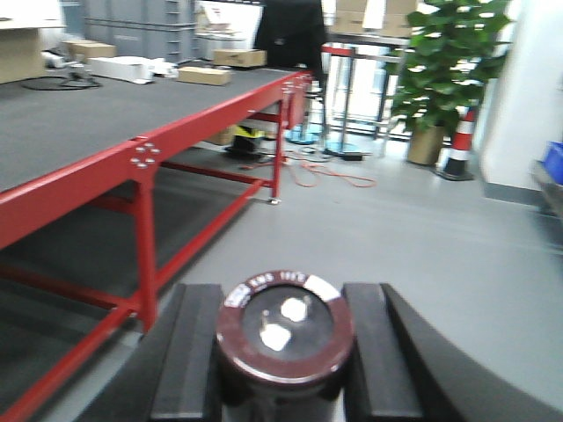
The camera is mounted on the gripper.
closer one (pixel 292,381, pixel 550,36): pixel 292,381
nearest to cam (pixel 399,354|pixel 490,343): pixel 399,354
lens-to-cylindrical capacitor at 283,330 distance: 0.09 m
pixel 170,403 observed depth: 0.08 m
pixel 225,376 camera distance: 0.09 m
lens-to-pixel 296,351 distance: 0.09 m
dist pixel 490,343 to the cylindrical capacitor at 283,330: 1.80 m
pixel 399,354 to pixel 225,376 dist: 0.04 m
